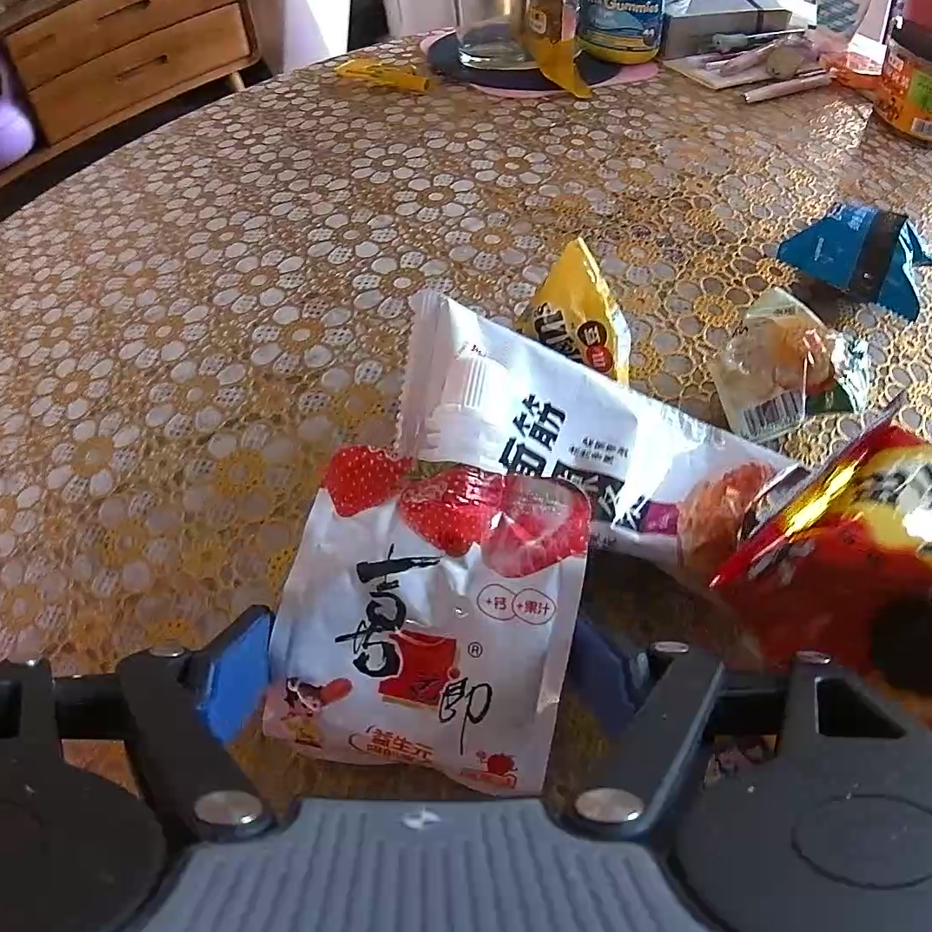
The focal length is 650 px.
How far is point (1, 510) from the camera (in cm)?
22.7
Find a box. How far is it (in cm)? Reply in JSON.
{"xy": [728, 5], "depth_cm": 38.1}
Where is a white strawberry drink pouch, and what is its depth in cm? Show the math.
Pixel: (433, 597)
Endpoints: (397, 762), (455, 467)
Span in the image = sqrt((455 - 397)^2 + (762 - 467)^2) = 301 px
Physical span ≈ 6.6 cm
Depth = focal length * physical span / span in the image = 650 * 6.6 / 301 = 14.3 cm
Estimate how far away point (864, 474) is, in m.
0.134
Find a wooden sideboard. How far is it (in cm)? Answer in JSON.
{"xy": [110, 48], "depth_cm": 105.6}
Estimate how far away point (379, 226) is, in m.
0.296
